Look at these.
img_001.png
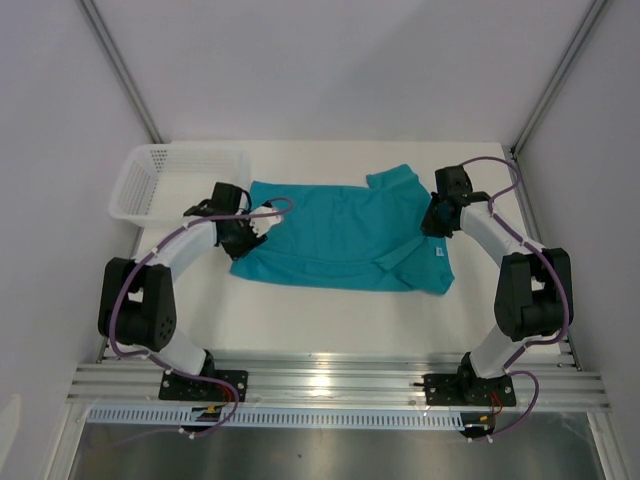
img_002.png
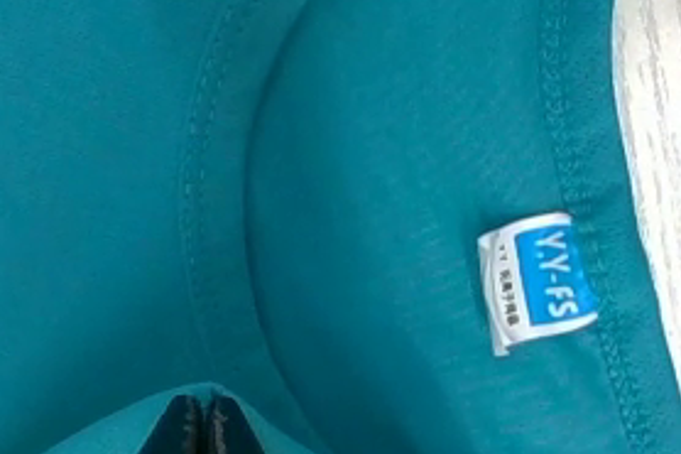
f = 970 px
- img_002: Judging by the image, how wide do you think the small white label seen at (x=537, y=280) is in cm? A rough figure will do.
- 2 cm
